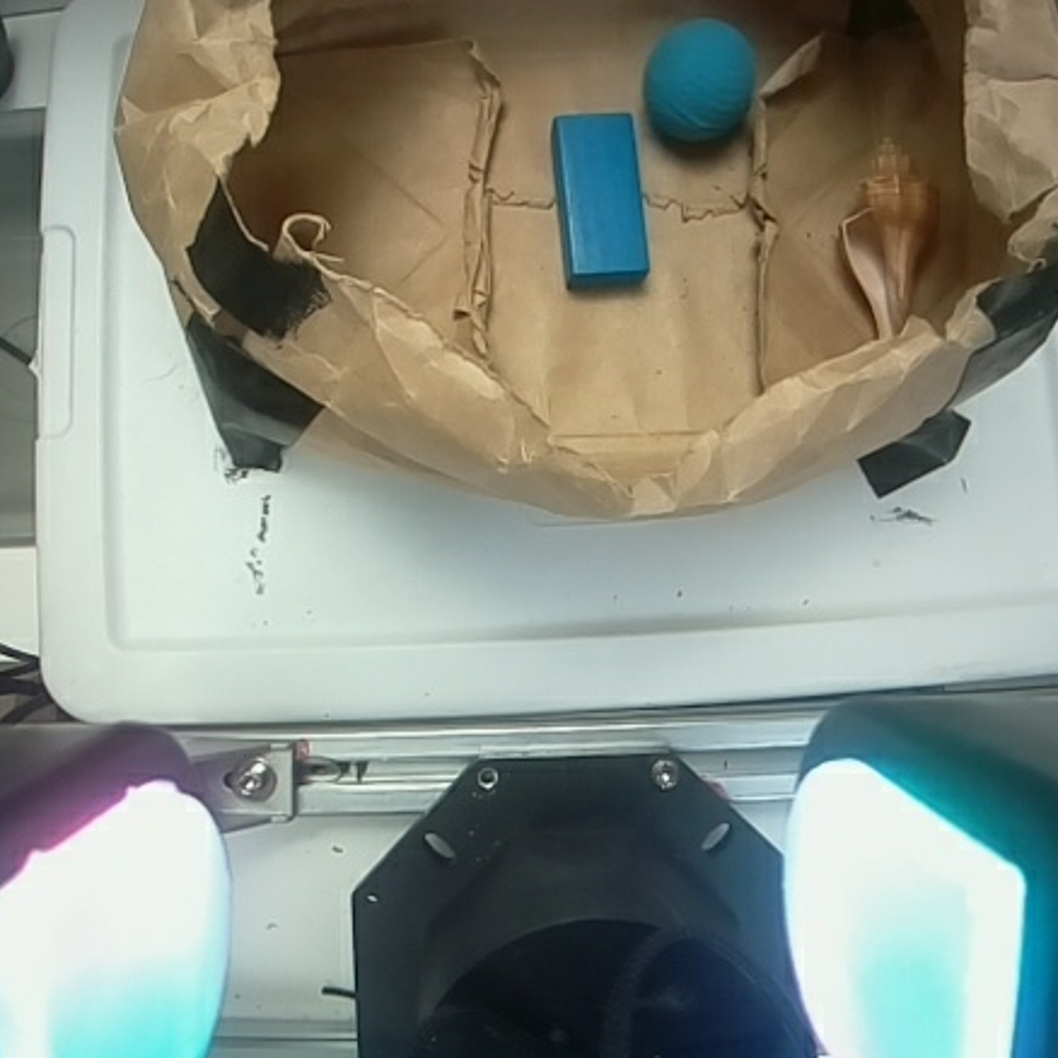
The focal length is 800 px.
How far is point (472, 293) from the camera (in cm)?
29.8
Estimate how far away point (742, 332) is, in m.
0.299
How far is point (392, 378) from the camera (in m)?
0.178
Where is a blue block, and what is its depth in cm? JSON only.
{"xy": [600, 199], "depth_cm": 29.0}
